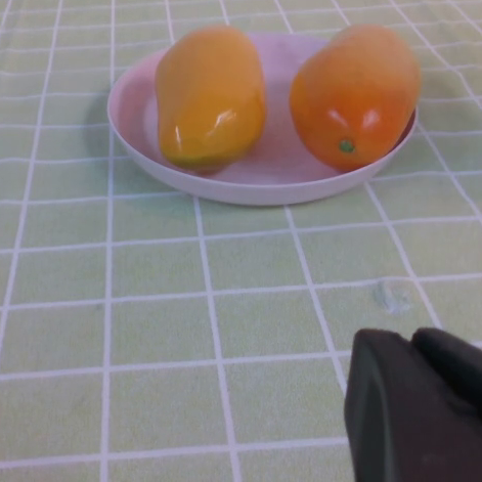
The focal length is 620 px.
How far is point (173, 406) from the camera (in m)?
0.249
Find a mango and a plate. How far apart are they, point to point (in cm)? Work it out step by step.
Mango: at (211, 95), depth: about 33.0 cm
Plate: at (279, 174), depth: about 35.9 cm
Difference in the image plane: about 5.7 cm
Depth difference = 35.9 - 33.0 = 2.9 cm
Total distance = sqrt(difference in the image plane^2 + depth difference^2) = sqrt(5.7^2 + 2.9^2) = 6.4 cm
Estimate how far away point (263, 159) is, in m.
0.371
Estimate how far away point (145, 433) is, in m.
0.241
